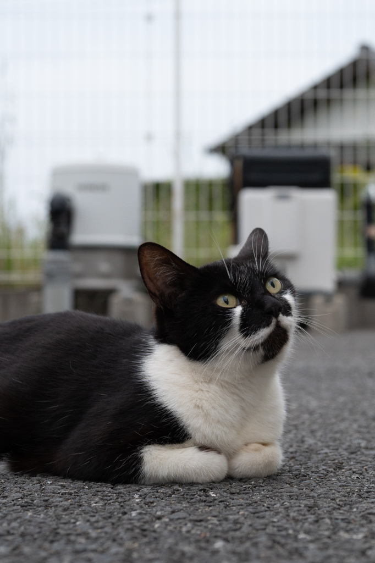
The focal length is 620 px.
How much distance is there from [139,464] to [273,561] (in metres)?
0.54

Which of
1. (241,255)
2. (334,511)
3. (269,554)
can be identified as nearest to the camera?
(269,554)

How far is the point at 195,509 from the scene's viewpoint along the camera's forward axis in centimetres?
132

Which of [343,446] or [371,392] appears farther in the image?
[371,392]

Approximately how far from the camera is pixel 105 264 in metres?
5.60

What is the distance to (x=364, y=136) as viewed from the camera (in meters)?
6.46

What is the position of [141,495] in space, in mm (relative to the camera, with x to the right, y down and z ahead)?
(-106, 494, 1435)

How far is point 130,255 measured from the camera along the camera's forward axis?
5.76m

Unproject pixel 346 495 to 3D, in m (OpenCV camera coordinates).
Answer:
(0.37, 0.50, 1.45)

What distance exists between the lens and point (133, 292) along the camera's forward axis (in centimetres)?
546

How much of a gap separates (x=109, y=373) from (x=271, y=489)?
532mm

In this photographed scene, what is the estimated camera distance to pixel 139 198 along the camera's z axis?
231 inches

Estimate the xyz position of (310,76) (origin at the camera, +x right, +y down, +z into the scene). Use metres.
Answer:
(1.19, -1.98, 5.98)

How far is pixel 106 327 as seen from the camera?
1.86m

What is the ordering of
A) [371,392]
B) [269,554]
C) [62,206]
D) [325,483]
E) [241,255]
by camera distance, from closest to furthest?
[269,554]
[325,483]
[241,255]
[371,392]
[62,206]

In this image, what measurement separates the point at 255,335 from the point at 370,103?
548 centimetres

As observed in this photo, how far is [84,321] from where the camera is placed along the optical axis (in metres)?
1.88

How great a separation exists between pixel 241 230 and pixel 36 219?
6.61ft

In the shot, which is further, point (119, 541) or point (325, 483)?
point (325, 483)

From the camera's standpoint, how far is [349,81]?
620 cm

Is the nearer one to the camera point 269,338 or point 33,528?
point 33,528

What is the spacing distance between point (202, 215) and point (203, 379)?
4.90 metres

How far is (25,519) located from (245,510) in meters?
0.46
